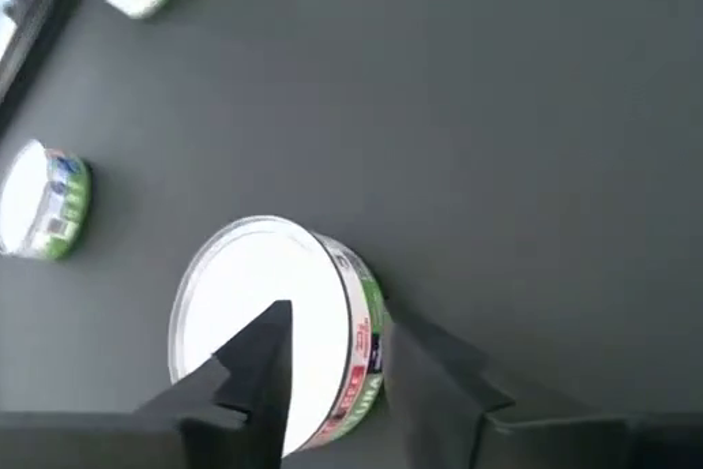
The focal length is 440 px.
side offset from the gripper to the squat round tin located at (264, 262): Left 1 in
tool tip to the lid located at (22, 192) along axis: 8 in
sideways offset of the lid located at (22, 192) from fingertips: Left 8 in
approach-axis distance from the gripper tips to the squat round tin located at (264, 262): 2 in
